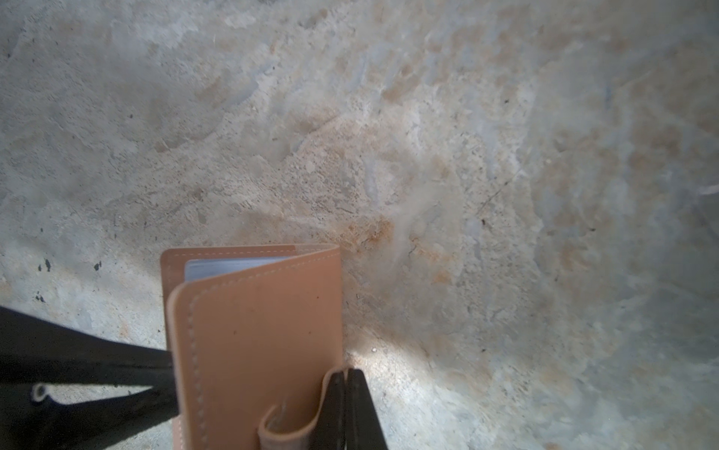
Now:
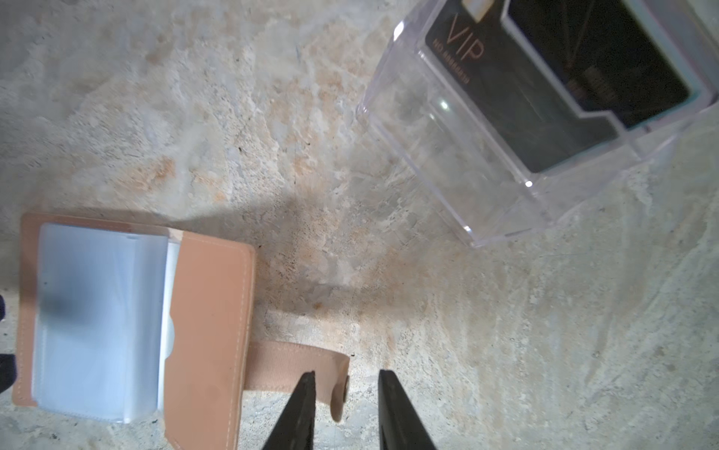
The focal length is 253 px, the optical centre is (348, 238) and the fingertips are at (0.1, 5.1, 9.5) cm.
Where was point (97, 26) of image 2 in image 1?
[333, 54]
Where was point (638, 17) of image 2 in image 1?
out of view
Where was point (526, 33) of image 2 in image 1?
out of view
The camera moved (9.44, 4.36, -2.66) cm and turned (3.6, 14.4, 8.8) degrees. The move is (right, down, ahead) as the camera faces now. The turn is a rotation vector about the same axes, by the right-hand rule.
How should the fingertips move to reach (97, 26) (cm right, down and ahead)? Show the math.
In image 1: (333, 54)
Lens distortion: small
With the camera's turn undone = (333, 54) rotated by (-3.6, -14.4, -8.8) degrees = (241, 76)
Disparity in x = 241 − 97 = 144 px
Pixels from centre = 241 − 348 = -107 px
Depth = (focal length × move right − pixels from centre × move ahead) ÷ disparity = (253 × 9.44 − (-107) × (-2.66)) ÷ 144 = (2388.32 − 284.62) ÷ 144 = 2103.7 ÷ 144 = 14.6 cm
Right of the camera ≈ -14.5 cm
Down from the camera ≈ -11.5 cm
From the fingertips = (right, down, depth) − fingertips = (-14.5, -11.5, 14.6) − (0.1, 5.1, 9.5) = (-14.6, -16.6, 5.1) cm
Between the fingers? no
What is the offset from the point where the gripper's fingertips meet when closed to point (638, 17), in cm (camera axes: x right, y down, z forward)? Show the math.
In image 1: out of view, so can't triangulate
Depth by eye ≈ 8.1 cm
Right of the camera ≈ 9.3 cm
Down from the camera ≈ -6.6 cm
From the fingertips = (right, down, depth) − fingertips = (9.3, -6.6, 8.1) − (0.1, 5.1, 9.5) = (9.2, -11.7, -1.4) cm
Between the fingers? no
